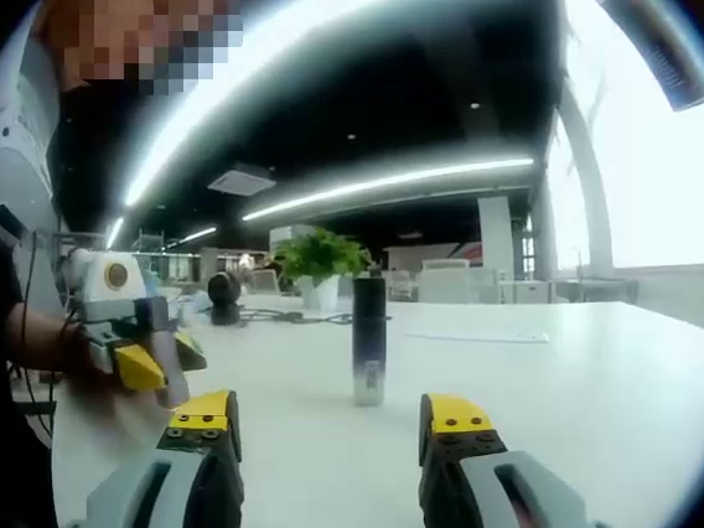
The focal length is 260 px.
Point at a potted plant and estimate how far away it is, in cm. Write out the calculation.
Pixel: (315, 259)
Opposite edges: (298, 287), (339, 235)
Span in pixels = sqrt((339 - 298)^2 + (287 - 235)^2) = 66 px
Actual span ≈ 25.1 cm
Distance = focal length * actual span / span in pixels = 260 * 25.1 / 66 = 98.9 cm
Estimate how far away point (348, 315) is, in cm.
81.7
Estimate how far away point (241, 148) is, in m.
3.008
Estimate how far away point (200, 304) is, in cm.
85.9
